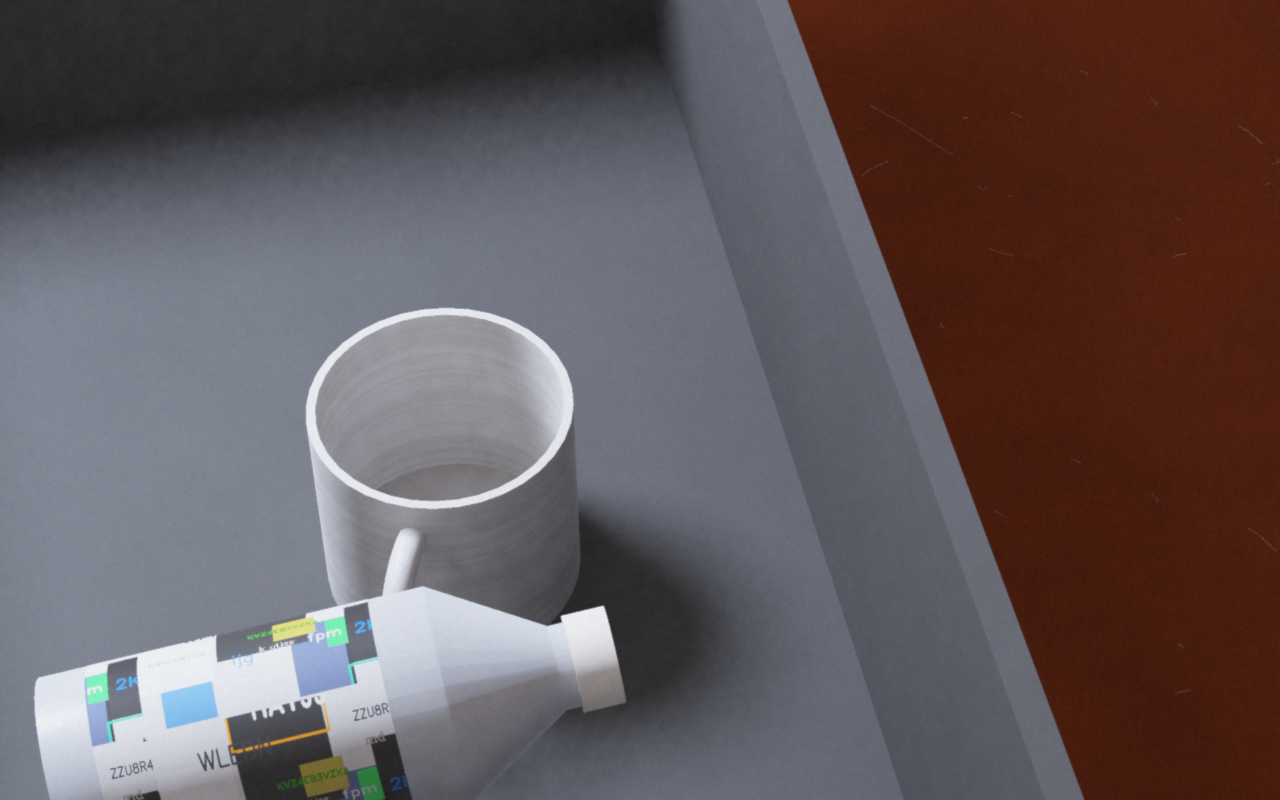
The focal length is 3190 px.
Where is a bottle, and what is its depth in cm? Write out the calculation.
Position in the image: (326, 705)
Opposite edges: (35, 693), (624, 693)
Apparent span = 624 - 35 = 589 px
Real span ≈ 17.5 cm
Distance from the camera = focal length × real span / apparent span = 3190 × 17.5 / 589 = 94.8 cm
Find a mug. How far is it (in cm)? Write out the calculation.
Position in the image: (446, 442)
Opposite edges: (314, 475), (575, 463)
Apparent span = √((575 - 314)² + (475 - 463)²) = 261 px
Real span ≈ 8.9 cm
Distance from the camera = focal length × real span / apparent span = 3190 × 8.9 / 261 = 108.8 cm
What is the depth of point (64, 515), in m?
1.165
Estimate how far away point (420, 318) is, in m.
1.114
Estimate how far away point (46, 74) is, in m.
1.275
